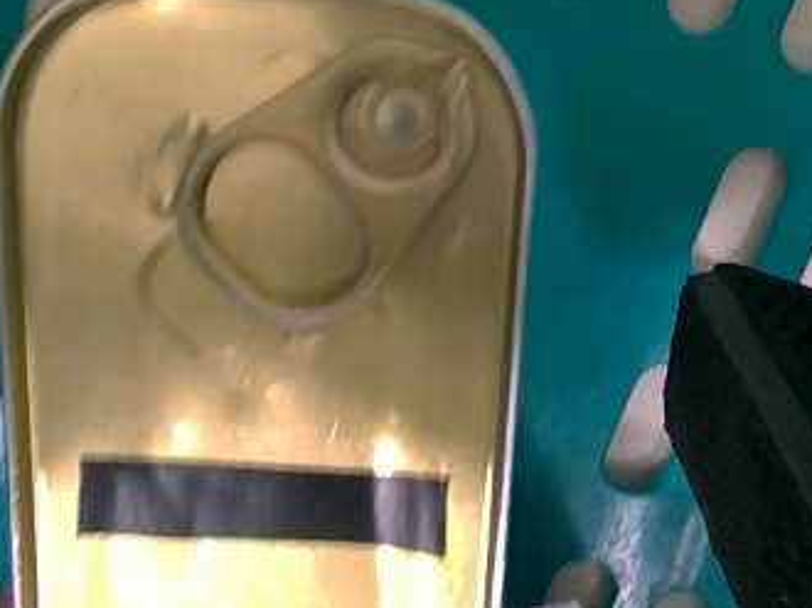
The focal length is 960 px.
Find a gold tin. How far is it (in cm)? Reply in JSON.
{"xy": [264, 176], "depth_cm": 9.9}
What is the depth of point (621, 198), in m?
0.150
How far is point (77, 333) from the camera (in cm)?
10.2
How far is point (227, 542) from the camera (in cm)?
10.4
